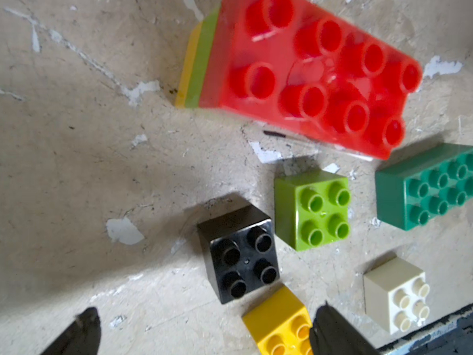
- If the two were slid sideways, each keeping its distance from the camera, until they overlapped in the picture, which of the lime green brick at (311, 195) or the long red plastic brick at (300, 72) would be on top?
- The long red plastic brick.
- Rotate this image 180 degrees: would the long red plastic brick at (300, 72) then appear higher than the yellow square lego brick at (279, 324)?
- No.
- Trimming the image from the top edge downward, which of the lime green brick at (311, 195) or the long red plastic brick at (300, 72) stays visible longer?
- The lime green brick.
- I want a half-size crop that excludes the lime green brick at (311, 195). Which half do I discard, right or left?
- Right.
